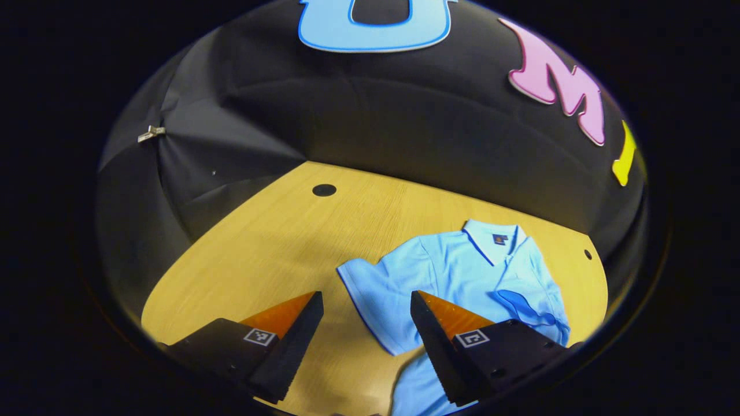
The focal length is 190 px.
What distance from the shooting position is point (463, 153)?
1.115 ft

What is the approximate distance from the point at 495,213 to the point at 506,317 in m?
0.305

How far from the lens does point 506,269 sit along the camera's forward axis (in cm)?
24.8

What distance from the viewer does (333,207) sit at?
345 mm

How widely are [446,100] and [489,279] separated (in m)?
0.351

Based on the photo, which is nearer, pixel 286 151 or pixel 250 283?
pixel 250 283

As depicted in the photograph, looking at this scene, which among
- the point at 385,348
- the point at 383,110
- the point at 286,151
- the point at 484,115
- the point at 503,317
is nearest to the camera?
the point at 385,348

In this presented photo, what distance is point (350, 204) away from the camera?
1.178 feet

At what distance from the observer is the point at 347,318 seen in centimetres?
18.5

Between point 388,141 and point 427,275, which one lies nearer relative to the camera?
point 427,275

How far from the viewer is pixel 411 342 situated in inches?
6.05

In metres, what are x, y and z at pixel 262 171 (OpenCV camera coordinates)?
(-0.320, -0.133, 0.460)

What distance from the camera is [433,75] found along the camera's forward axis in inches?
8.61

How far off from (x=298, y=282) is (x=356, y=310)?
8.5 centimetres

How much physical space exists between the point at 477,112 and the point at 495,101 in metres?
0.046

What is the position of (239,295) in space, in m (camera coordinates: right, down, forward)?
(-0.174, 0.123, 0.171)

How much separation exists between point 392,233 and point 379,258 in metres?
0.063

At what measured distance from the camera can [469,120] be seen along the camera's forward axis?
0.270 m

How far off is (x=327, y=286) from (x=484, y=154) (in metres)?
0.392

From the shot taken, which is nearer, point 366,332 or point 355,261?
point 366,332

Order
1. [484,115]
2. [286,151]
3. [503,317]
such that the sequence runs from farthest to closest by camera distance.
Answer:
[286,151] > [484,115] > [503,317]

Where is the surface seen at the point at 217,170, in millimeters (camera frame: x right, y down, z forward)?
(-455, -137, 387)

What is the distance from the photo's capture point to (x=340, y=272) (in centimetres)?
23.2
